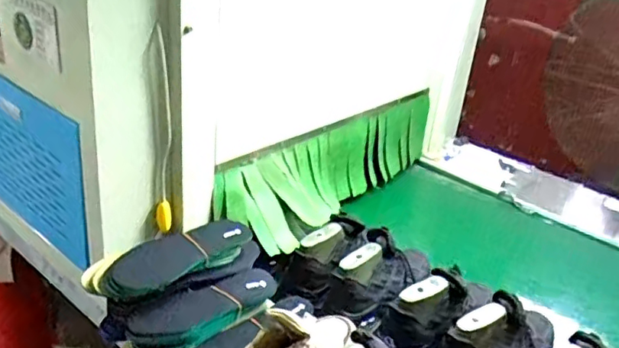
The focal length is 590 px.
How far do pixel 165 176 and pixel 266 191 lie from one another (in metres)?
0.252

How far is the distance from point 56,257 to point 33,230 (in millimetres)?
86

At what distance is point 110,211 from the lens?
0.995m

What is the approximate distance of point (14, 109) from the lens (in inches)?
42.06

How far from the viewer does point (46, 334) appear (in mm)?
1679

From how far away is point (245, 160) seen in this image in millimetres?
1207

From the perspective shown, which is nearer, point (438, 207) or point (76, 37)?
point (76, 37)

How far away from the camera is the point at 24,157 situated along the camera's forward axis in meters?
1.099

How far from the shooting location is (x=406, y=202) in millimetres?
1767

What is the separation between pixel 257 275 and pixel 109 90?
1.364 ft

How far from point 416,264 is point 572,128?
79.4cm

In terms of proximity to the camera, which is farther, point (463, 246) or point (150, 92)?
point (463, 246)

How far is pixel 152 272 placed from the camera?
3.248 feet

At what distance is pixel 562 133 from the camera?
1762 mm

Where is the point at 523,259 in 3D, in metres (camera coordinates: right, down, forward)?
(0.604, 0.242, 1.667)

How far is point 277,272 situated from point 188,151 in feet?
0.939

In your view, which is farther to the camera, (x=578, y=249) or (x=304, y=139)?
(x=578, y=249)

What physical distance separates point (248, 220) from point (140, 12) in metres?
0.461

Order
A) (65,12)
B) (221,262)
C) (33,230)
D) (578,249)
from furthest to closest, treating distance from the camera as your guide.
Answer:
(578,249)
(33,230)
(221,262)
(65,12)

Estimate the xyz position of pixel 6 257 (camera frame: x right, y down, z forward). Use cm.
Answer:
(-79.4, 21.9, 155.1)

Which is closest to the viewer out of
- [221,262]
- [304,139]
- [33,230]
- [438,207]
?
[221,262]

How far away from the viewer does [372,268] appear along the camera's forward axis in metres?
1.122

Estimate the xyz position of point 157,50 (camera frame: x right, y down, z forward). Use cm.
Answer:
(-23.5, -19.1, 91.8)
